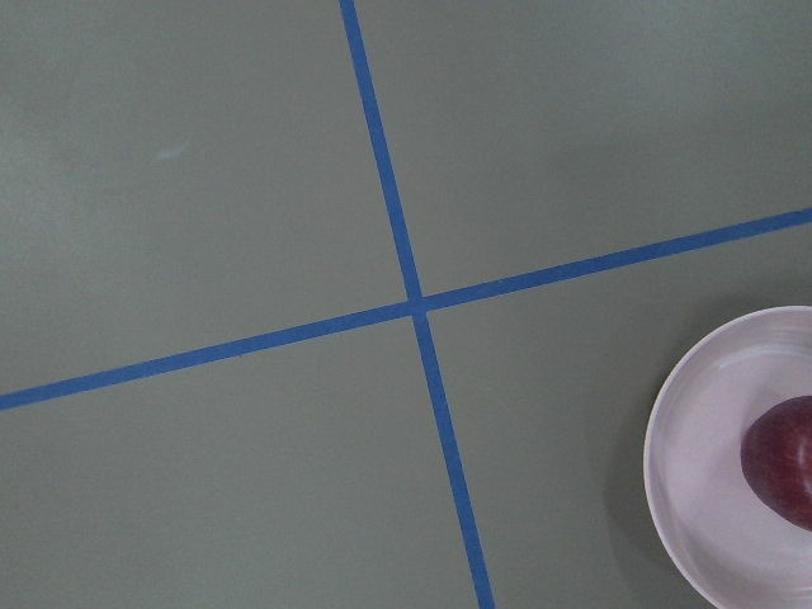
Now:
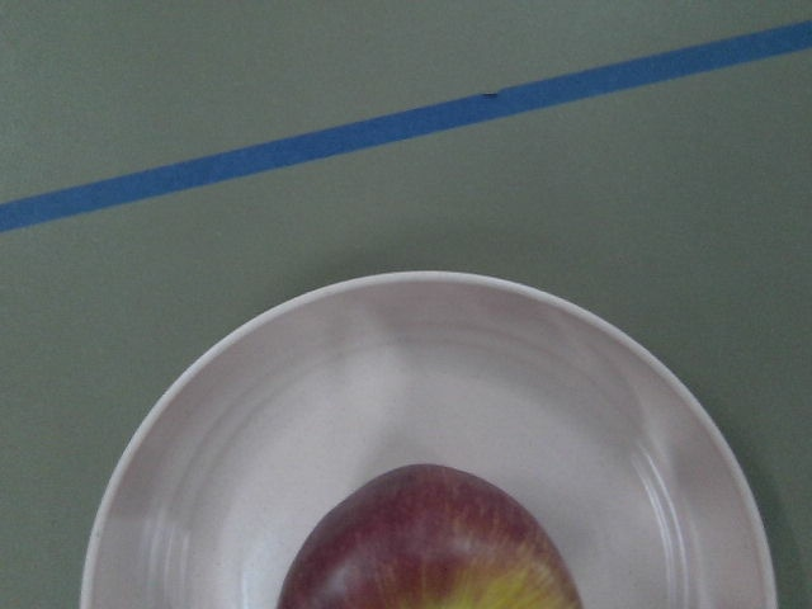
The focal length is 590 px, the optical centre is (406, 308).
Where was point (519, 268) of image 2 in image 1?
out of view
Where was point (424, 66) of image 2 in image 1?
[764, 199]
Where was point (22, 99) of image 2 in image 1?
[555, 215]
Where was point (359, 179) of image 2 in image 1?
[734, 257]
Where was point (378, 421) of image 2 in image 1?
[756, 381]
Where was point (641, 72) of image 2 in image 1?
out of view
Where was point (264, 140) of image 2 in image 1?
[684, 237]
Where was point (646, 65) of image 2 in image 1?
out of view
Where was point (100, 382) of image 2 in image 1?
[606, 362]
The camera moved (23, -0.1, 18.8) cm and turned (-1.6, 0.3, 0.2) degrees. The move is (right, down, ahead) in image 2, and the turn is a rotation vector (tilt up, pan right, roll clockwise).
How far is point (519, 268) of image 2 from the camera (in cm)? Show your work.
Same point in image 1: out of view, so can't triangulate
Depth by eye: about 19.9 cm
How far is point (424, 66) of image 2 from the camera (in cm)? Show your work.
Same point in image 1: (764, 199)
Lens distortion: small
With the camera's turn undone = (764, 199) rotated by (1.6, -0.3, -0.2) degrees = (761, 181)
Shift in x = 761 - 424 = 337 px
Pixels from centre = 761 - 406 = 355 px
Depth = (focal length * move right - pixels from centre * move ahead) / shift = (590 * 23 - 355 * 18.8) / 337 = (13570 - 6674) / 337 = 6896 / 337 = 20.5 cm
